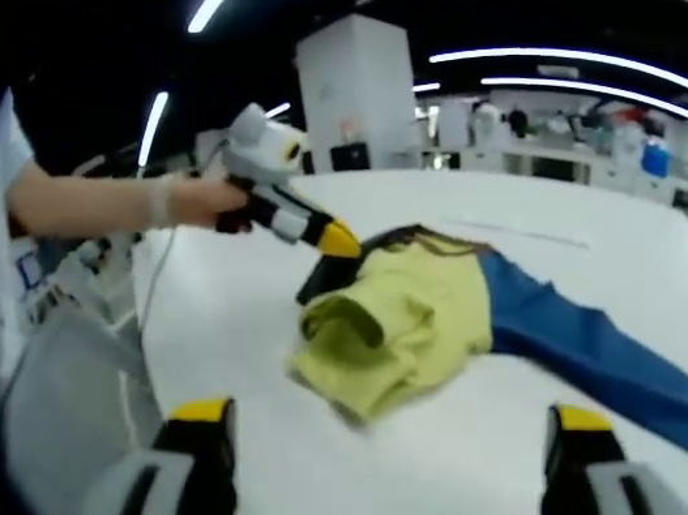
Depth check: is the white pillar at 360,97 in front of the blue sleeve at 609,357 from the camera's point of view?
No.

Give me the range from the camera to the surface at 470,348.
8.6 inches.

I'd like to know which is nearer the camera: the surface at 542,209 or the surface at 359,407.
The surface at 359,407.

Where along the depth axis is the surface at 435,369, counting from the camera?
8.1 inches.

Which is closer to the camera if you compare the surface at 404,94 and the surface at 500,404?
The surface at 500,404.

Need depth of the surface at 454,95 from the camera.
189.1 inches.

